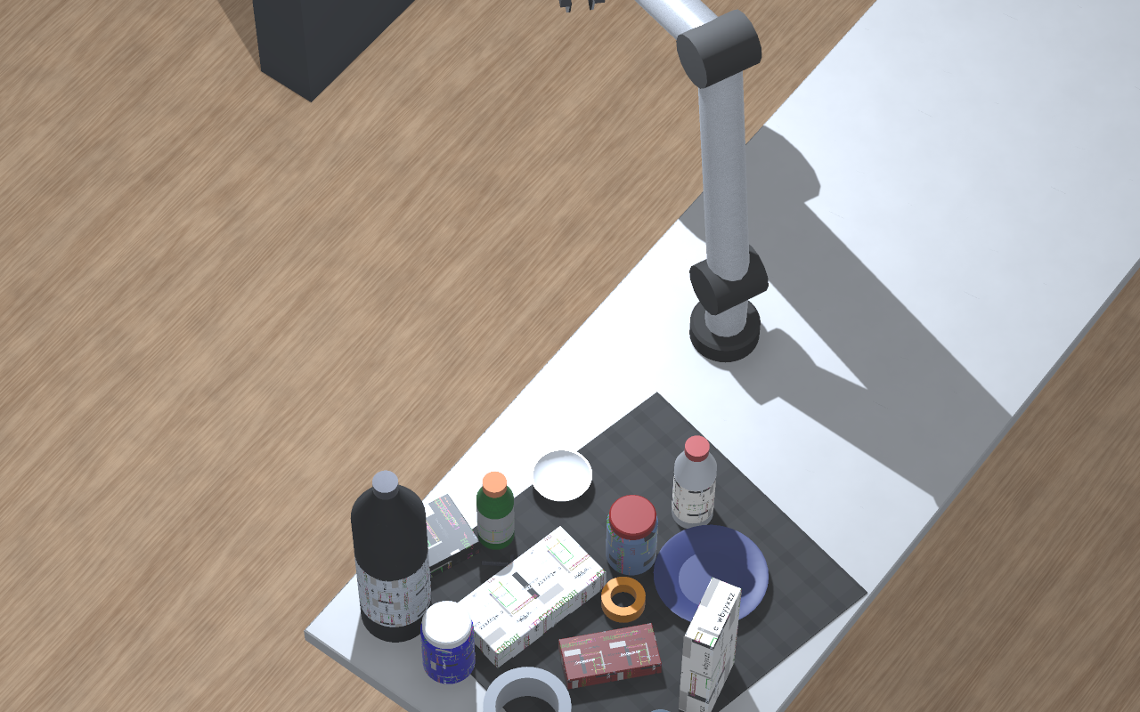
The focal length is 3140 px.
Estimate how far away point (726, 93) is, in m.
3.70
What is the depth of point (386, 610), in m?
3.77
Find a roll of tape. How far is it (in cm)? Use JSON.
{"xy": [622, 611], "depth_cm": 384.6}
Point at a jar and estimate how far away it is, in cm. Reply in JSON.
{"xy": [447, 643], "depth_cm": 372.5}
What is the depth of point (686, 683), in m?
3.73
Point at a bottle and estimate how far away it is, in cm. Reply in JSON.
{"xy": [391, 559], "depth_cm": 367.0}
